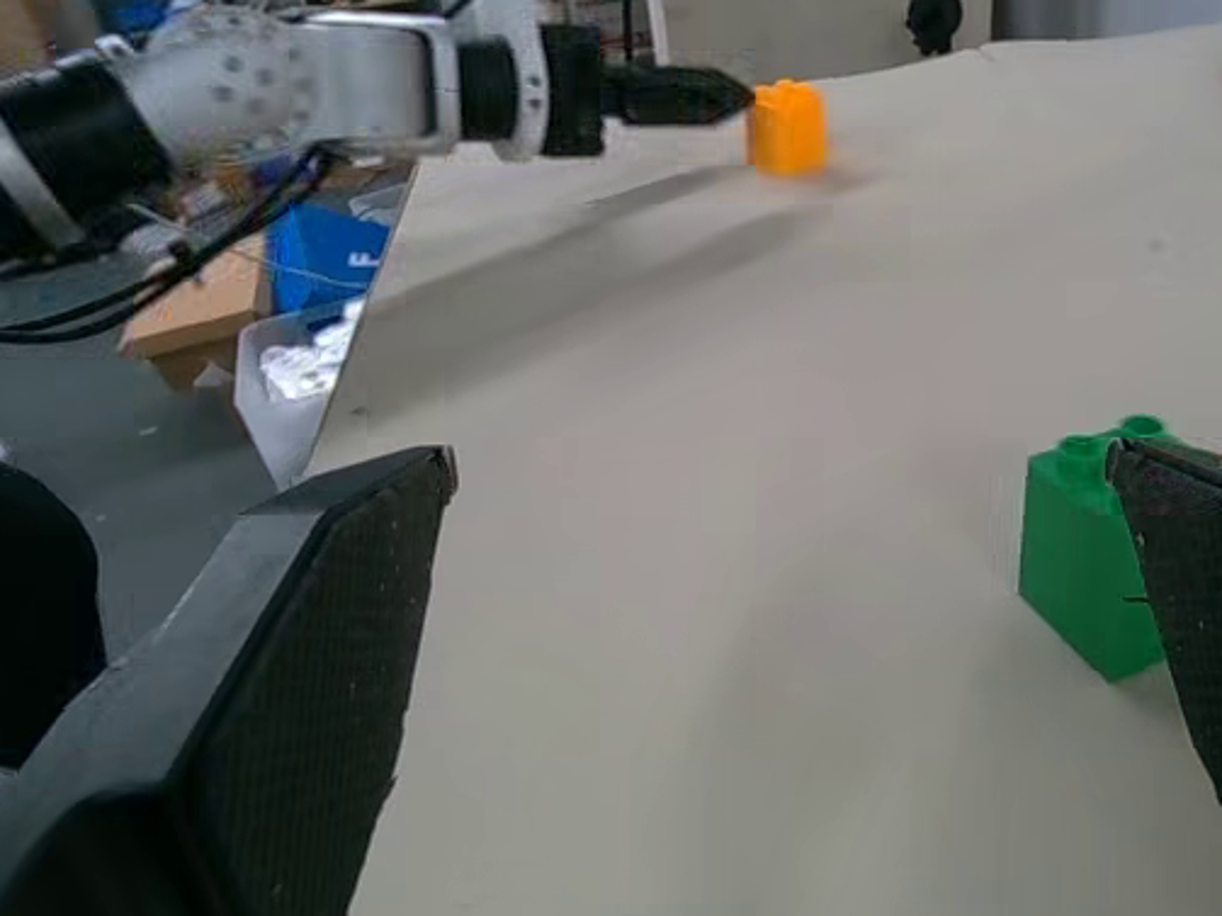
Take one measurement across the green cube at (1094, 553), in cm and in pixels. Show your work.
Actual span ~ 5.0 cm
Opposite edges: (1086, 665), (1104, 432)
Span in the image = sqrt((1104 - 1086)**2 + (665 - 432)**2) = 234 px
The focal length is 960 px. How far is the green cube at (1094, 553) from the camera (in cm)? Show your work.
Distance from the camera = focal length * actual span / span in the image = 960 * 5.0 / 234 = 20.5 cm
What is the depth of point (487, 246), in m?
0.463
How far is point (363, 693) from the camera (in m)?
0.076
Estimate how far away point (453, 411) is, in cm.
33.0
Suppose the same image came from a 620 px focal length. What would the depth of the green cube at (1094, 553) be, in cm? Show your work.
Distance from the camera = focal length * actual span / span in the image = 620 * 5.0 / 234 = 13.2 cm
